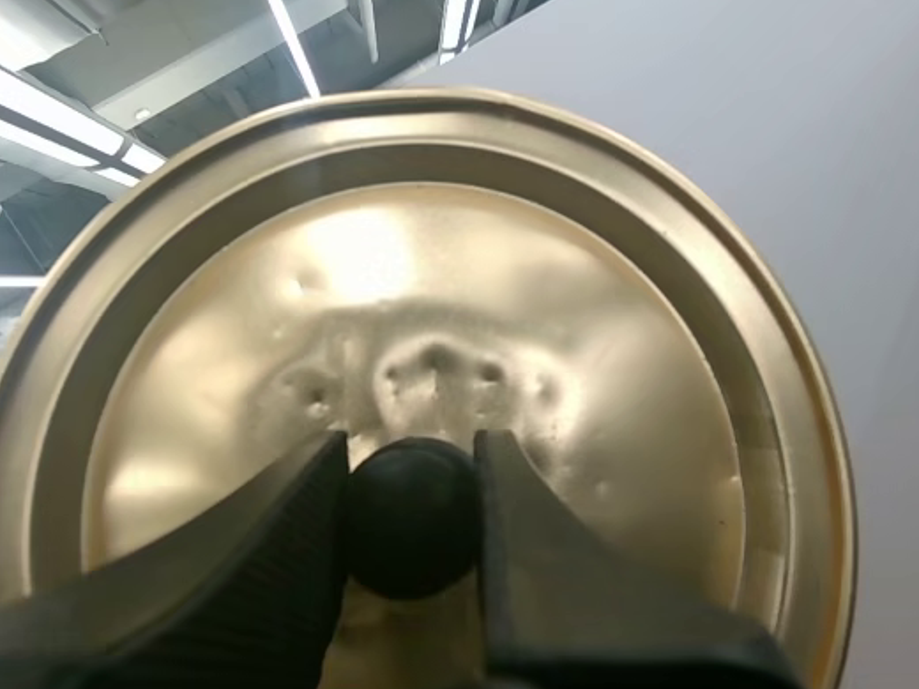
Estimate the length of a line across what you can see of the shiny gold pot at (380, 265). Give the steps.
Actual size ≈ 16.3 cm
Edge pixels: (19, 332), (836, 416)
Size in pixels = √((836 - 19)² + (416 - 332)²) = 821 px
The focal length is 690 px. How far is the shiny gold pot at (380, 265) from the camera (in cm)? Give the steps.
Depth = focal length × actual size / size in pixels = 690 × 16.3 / 821 = 13.7 cm
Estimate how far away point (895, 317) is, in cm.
59.4
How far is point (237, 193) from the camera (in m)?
0.146
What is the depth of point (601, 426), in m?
0.144
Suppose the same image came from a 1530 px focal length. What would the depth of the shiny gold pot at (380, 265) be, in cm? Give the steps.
Depth = focal length × actual size / size in pixels = 1530 × 16.3 / 821 = 30.4 cm
